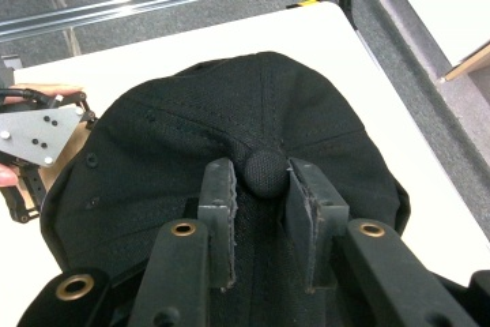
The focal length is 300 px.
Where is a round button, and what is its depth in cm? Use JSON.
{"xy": [266, 173], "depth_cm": 9.7}
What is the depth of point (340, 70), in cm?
46.4
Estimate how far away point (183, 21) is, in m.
1.23
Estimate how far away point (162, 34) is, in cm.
119.5
